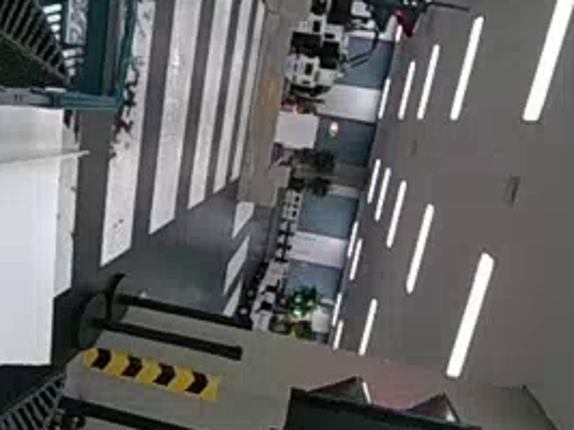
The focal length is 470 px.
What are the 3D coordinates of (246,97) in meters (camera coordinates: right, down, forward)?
(-0.530, -1.488, 5.935)

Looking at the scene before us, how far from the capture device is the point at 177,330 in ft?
10.384

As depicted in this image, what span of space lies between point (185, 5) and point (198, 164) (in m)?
1.482

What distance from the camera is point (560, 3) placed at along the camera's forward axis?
3.790 meters

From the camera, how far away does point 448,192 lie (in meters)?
5.903

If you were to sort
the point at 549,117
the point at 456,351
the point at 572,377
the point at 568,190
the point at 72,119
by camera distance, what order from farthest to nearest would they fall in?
1. the point at 456,351
2. the point at 549,117
3. the point at 568,190
4. the point at 572,377
5. the point at 72,119

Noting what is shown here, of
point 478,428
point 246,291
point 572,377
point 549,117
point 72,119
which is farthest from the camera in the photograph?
point 246,291

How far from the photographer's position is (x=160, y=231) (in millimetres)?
3539

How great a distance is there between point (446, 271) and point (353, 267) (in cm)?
741.6

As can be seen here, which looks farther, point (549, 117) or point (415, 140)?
point (415, 140)

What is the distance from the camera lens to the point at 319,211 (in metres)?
15.480

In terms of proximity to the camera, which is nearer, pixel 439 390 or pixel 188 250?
pixel 439 390

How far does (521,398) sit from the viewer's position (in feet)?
9.881

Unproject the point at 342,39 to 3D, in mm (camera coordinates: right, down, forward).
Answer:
(1118, -3589, 9746)

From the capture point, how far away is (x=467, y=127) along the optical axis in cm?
569.5

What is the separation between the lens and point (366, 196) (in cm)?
1406.8

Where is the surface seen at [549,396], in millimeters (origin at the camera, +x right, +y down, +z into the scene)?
(1554, 1086, 2882)

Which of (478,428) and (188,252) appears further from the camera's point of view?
(188,252)

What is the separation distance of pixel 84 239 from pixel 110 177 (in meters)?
0.382

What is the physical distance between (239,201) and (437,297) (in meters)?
2.982

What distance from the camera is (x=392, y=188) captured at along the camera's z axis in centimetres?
993.9

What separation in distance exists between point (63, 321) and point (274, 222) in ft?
37.522

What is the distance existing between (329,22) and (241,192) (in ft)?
15.438
